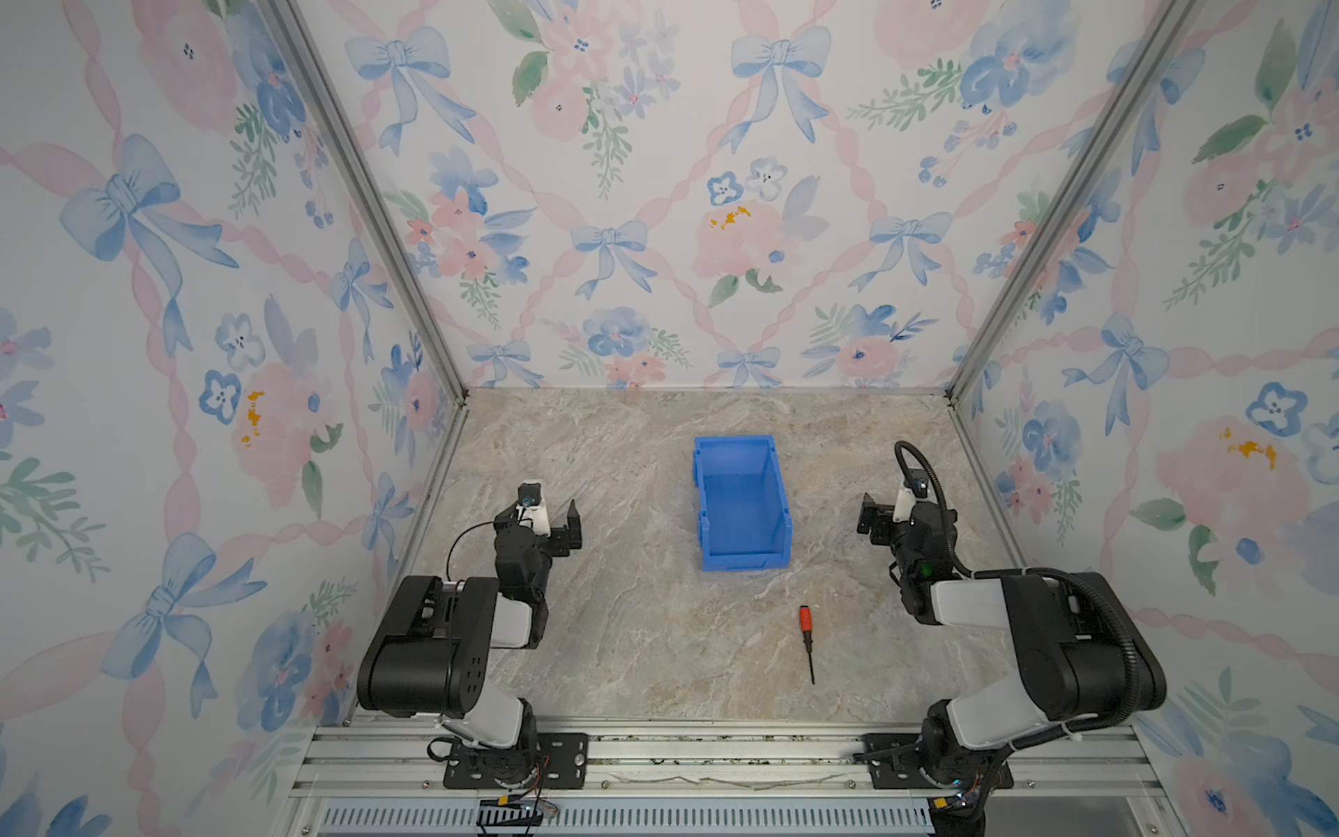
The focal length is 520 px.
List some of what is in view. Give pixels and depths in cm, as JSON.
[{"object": "blue plastic bin", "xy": [743, 514], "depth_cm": 101.4}]
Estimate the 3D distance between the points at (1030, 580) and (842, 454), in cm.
61.0
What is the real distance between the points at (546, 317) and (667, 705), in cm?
78.6
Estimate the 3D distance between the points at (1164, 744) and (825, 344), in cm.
85.3
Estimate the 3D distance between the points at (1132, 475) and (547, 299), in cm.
105.3
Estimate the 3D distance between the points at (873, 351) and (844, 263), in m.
0.253
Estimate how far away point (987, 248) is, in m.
0.986
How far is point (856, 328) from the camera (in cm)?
112.5
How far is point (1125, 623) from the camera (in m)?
0.481
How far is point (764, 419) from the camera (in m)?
1.172
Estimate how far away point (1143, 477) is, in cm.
76.7
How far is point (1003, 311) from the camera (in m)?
1.050
